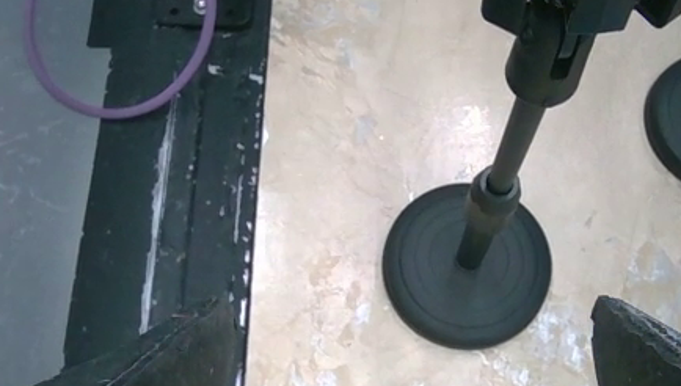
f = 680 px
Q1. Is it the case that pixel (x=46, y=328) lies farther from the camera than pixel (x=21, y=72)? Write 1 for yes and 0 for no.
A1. 0

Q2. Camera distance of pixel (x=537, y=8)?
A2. about 16.5 centimeters

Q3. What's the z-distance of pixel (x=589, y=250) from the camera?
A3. about 44.2 centimeters

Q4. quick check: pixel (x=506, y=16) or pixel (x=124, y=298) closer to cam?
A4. pixel (x=506, y=16)

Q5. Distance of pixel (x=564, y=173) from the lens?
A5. about 46.3 centimeters

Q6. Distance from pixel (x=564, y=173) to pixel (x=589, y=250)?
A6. about 5.7 centimeters

